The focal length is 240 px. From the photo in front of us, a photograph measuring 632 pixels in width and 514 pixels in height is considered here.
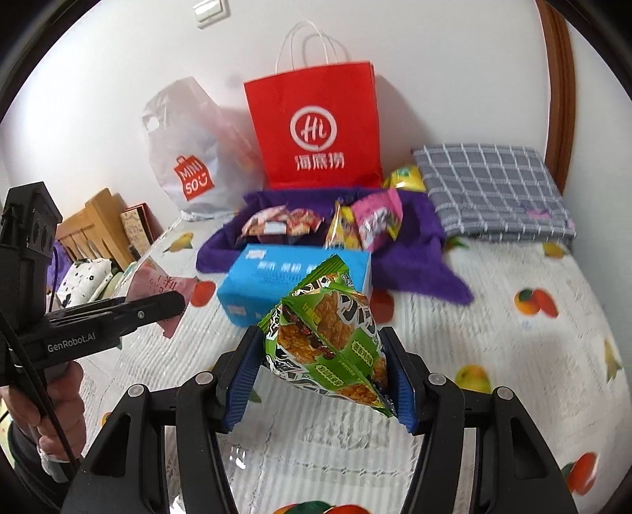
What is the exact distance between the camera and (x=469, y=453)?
0.131 metres

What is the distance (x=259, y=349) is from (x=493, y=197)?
18.04 inches

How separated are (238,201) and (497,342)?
51.7 cm

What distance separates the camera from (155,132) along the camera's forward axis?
34.4 centimetres

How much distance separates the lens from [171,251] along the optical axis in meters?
0.436

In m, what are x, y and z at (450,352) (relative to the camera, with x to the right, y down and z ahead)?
(0.132, 0.085, 0.212)

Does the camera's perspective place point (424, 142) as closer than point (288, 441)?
No

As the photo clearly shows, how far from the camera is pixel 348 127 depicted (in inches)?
14.40

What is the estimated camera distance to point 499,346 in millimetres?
201

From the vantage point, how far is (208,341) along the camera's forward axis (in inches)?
10.41

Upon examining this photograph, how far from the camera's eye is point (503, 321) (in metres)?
0.222

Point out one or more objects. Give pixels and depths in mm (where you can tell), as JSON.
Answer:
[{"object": "wooden rack", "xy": [91, 229]}, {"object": "green snack packet", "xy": [331, 336], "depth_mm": 89}, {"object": "pink packet", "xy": [166, 288], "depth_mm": 157}, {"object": "blue box", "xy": [276, 276], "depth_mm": 245}]

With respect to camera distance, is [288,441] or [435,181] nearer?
[288,441]

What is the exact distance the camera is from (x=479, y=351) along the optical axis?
0.671ft

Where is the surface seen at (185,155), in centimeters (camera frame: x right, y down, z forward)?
(-27.7, -23.0, 39.8)

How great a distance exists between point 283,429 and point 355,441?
0.210 ft

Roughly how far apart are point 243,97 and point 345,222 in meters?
0.416

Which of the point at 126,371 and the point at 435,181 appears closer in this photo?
the point at 126,371
